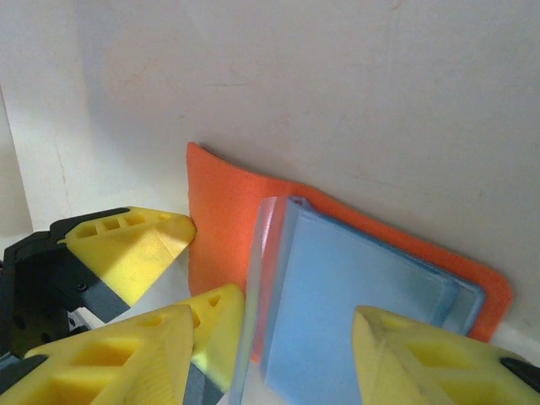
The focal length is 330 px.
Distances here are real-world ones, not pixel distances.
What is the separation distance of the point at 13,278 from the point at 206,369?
0.312 ft

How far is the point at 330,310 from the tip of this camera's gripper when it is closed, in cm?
4.0

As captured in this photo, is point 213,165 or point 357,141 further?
point 213,165

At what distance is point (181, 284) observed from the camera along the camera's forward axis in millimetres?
221

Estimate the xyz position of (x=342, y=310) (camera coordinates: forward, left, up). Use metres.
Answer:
(0.123, -0.027, -0.040)

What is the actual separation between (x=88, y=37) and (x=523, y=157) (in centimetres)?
26.5

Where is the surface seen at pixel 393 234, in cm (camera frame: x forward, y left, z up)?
(10.8, -4.1, -1.1)

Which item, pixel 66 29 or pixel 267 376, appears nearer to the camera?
pixel 267 376

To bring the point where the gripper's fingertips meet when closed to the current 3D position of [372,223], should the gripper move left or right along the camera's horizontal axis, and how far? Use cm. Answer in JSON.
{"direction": "right", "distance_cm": 3.4}

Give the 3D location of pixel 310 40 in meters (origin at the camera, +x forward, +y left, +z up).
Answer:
(0.114, -0.015, 0.056)

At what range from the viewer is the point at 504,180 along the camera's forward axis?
86 millimetres

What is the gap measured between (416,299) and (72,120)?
30.8 cm

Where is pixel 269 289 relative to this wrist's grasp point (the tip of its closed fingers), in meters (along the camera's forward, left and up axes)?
(0.056, 0.001, -0.006)

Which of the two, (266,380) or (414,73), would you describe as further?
(266,380)

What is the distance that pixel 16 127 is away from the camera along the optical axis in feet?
1.454

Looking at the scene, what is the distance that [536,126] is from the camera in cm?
7.9

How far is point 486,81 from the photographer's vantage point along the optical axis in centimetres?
8.3

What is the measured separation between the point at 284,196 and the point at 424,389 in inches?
3.53

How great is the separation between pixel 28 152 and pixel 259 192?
42.5 cm

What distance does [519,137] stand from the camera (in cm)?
8.2

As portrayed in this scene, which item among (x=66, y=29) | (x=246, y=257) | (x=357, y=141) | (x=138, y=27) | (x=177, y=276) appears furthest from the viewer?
(x=66, y=29)

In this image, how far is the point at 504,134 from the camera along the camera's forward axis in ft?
0.274

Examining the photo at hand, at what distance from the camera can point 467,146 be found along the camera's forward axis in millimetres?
90

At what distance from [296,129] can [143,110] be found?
0.386ft

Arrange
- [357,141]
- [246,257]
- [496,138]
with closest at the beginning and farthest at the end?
[496,138]
[357,141]
[246,257]

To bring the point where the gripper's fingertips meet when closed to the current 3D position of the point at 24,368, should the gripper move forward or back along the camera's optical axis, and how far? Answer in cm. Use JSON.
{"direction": "back", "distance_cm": 3.3}

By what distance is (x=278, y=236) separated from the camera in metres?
0.139
